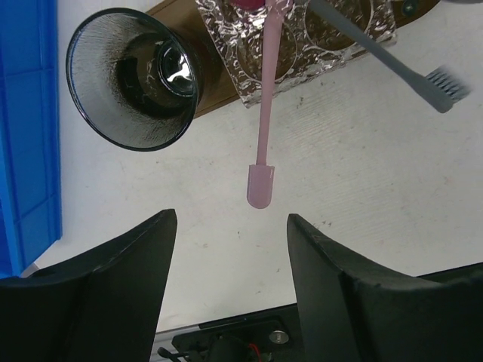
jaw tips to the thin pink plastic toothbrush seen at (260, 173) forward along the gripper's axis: 3.6 centimeters
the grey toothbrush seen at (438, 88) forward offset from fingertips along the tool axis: 4.6 centimeters
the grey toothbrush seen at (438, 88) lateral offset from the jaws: 10.0 centimeters right
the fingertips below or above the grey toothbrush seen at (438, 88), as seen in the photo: below
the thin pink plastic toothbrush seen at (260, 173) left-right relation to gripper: right
